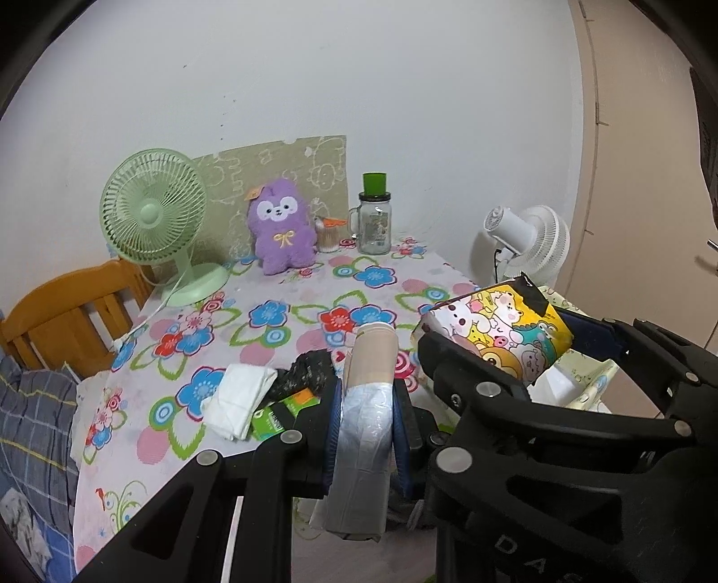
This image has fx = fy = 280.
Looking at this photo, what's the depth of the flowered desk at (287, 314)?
Roughly 44.7 centimetres.

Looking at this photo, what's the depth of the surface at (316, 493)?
Roughly 6.2 centimetres.

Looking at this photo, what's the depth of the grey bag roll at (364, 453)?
Roughly 9.2 centimetres.

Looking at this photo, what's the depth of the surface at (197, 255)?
Roughly 61.6 centimetres.

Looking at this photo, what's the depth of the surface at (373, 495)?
Roughly 8.3 centimetres.

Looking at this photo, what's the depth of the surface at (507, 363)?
Roughly 9.8 centimetres.

